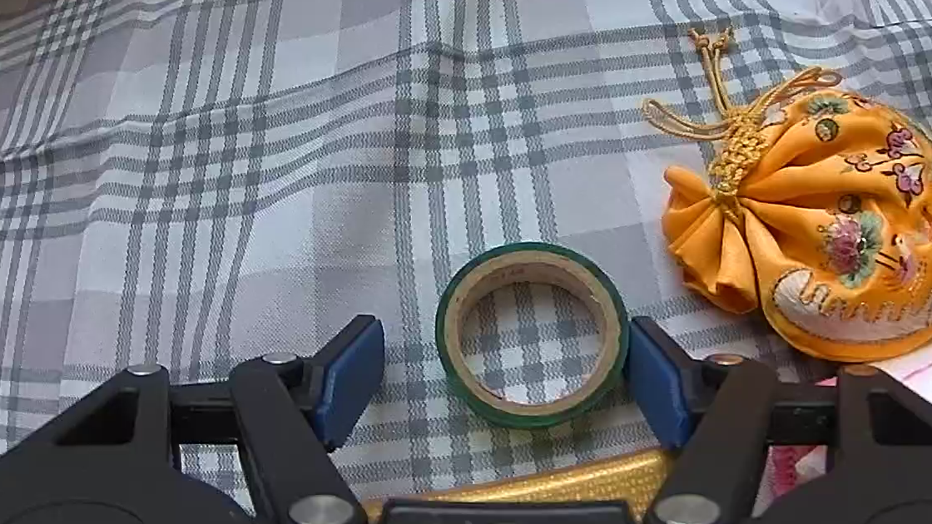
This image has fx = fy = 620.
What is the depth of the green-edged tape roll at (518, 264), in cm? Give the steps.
Actual span ~ 4.8 cm
Edges: (442, 363), (622, 303)
Span in the image = sqrt((622 - 442)**2 + (363 - 303)**2) = 190 px
Distance = focal length * actual span / span in the image = 620 * 4.8 / 190 = 15.7 cm
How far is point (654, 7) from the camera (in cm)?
22.6
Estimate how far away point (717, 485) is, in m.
0.064
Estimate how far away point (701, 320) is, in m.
0.168
